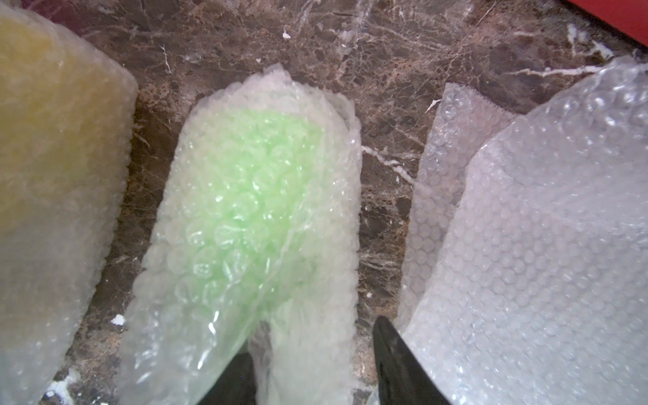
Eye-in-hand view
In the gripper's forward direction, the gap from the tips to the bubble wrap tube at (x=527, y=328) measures 4.4 centimetres.
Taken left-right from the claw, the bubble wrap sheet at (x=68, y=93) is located 14.2 centimetres left.
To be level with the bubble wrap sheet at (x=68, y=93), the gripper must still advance 7.3 centimetres.
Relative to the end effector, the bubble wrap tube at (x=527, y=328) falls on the right.
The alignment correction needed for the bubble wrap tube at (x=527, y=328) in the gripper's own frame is 14.4 centimetres right and 5.8 centimetres down.
